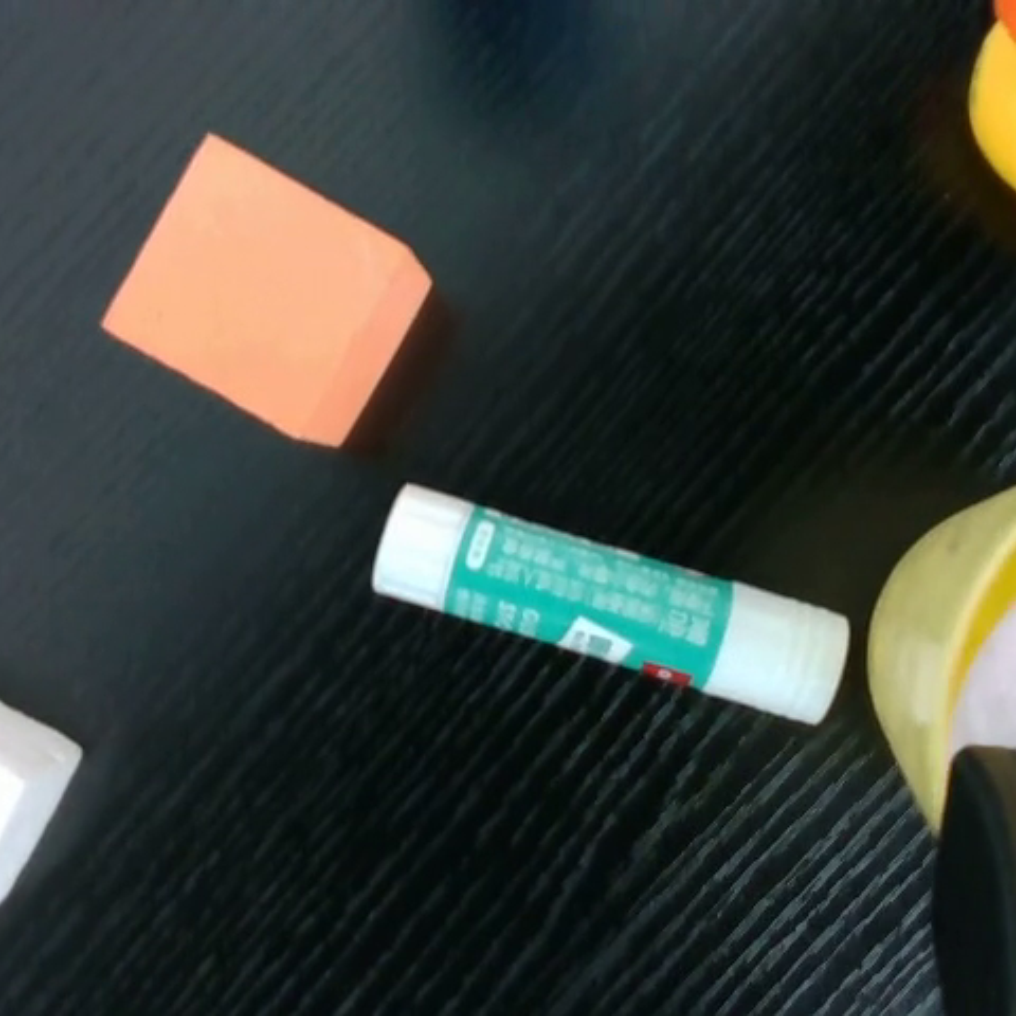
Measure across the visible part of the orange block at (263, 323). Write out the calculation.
Physical span ≈ 3.7 cm
Edges: (222, 397), (333, 202)
Span in pixels = sqrt((333 - 222)^2 + (397 - 202)^2) = 224 px
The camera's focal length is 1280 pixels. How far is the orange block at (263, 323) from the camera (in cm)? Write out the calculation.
Distance from the camera = focal length * physical span / span in pixels = 1280 * 3.7 / 224 = 21.1 cm
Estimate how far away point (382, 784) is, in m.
0.250
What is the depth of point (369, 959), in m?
0.248
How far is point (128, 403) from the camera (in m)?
0.257
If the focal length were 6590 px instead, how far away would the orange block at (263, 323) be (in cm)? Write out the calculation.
Distance from the camera = focal length * physical span / span in pixels = 6590 * 3.7 / 224 = 108.9 cm
